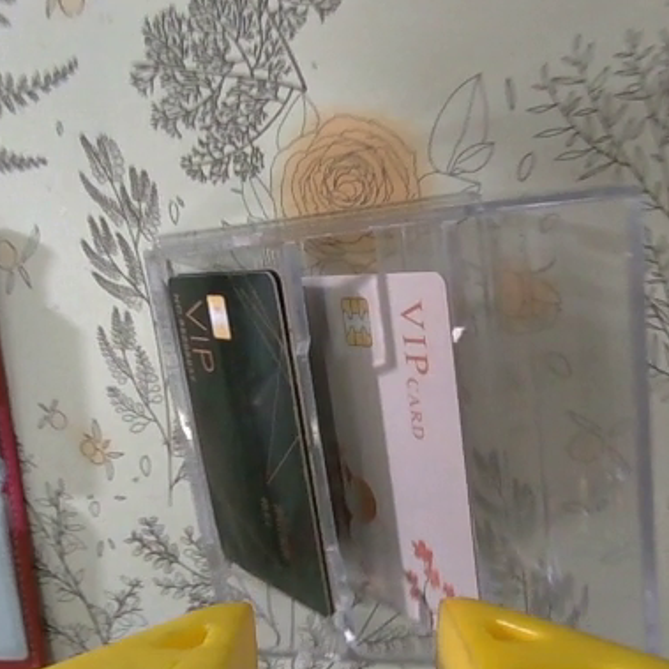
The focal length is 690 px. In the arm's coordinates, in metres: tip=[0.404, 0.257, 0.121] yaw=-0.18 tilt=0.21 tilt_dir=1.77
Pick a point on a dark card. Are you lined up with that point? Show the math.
Dark card: at (249, 433)
Spot straight below the gripper: (366, 445)
Error right in the image ≈ -0.029 m
Error up in the image ≈ 0.000 m
Image right, in the arm's axes = (cos(yaw), sin(yaw)) = (cos(-0.18), sin(-0.18)) = (0.984, -0.179)
Image up, in the arm's axes = (-sin(yaw), cos(yaw)) = (0.179, 0.984)
Move = error right × image right + error up × image up = -0.029 × (0.984, -0.179) + 0.000 × (0.179, 0.984) = (-0.029, 0.005) m
New position = tip + move = (0.404, 0.257) + (-0.029, 0.005) = (0.375, 0.262) m
Distance to move = √((-0.029)² + 0.005²) = 0.029 m
Lined up (within 0.02 m)? 0.029 ≥ 0.02, so no
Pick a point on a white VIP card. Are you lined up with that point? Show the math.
White VIP card: at (401, 424)
Spot straight below the gripper: (366, 445)
Error right in the image ≈ 0.008 m
Error up in the image ≈ 0.008 m
Image right, in the arm's axes = (cos(yaw), sin(yaw)) = (cos(-0.18), sin(-0.18)) = (0.984, -0.179)
Image up, in the arm's axes = (-sin(yaw), cos(yaw)) = (0.179, 0.984)
Move = error right × image right + error up × image up = 0.008 × (0.984, -0.179) + 0.008 × (0.179, 0.984) = (0.009, 0.006) m
New position = tip + move = (0.404, 0.257) + (0.009, 0.006) = (0.413, 0.263) m
Distance to move = √(0.009² + 0.006²) = 0.011 m
Lined up (within 0.02 m)? 0.011 < 0.02, so yes
